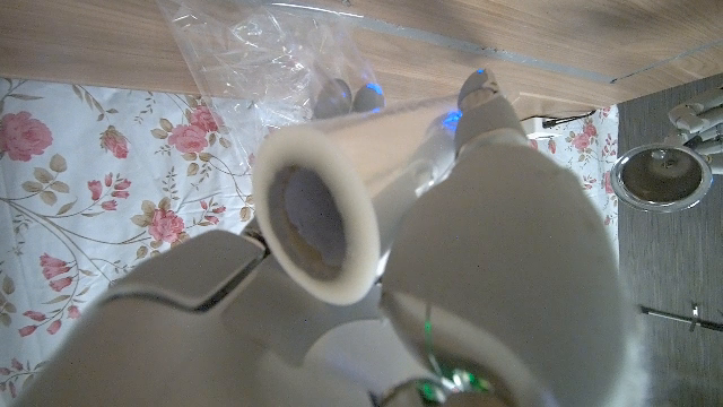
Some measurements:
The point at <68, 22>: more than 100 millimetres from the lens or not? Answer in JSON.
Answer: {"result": true}
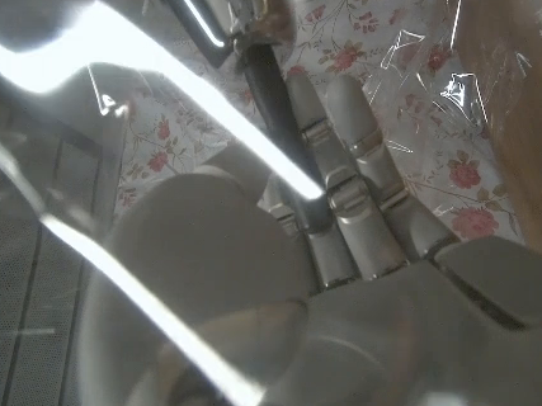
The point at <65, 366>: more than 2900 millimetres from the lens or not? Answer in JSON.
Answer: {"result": false}
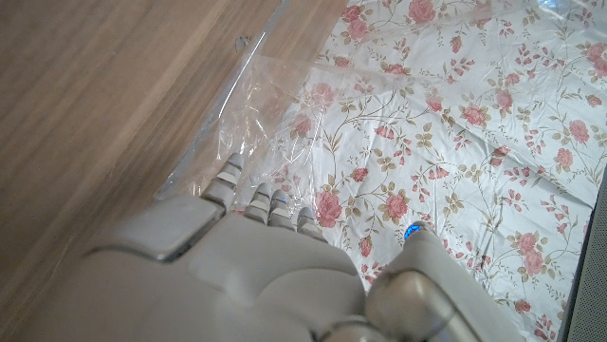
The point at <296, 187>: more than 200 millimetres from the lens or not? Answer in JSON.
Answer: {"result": true}
